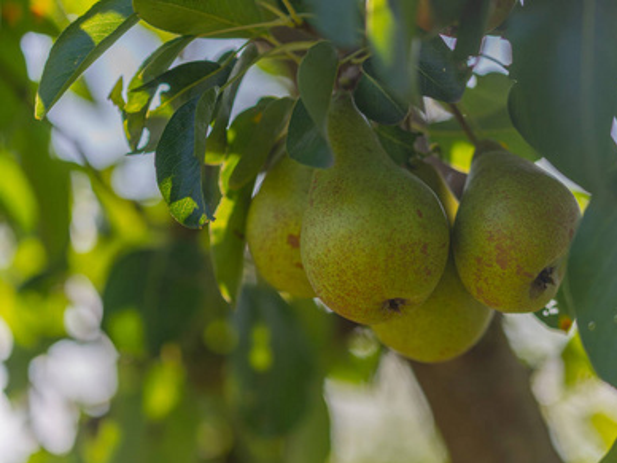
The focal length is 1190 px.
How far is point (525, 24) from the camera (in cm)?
45.4
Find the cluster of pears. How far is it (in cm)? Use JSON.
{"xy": [412, 239], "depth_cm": 49.9}
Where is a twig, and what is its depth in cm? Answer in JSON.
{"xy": [473, 136], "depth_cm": 60.5}
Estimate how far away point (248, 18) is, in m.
0.55
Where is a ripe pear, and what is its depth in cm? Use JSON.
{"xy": [369, 226], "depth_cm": 50.0}
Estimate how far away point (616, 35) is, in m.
0.44
